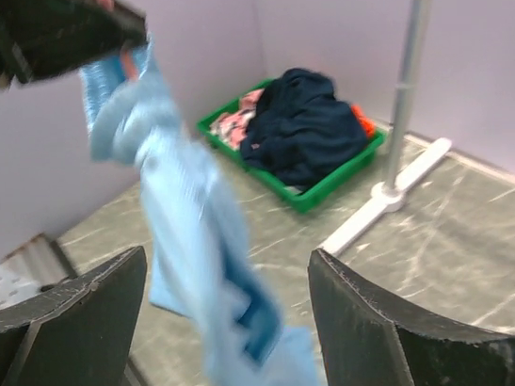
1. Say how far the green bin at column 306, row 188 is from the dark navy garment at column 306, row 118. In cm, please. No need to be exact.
14cm
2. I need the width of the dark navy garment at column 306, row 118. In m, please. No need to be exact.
0.22m
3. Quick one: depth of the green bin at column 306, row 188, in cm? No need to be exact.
74cm
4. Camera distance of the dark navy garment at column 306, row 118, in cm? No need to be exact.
73cm
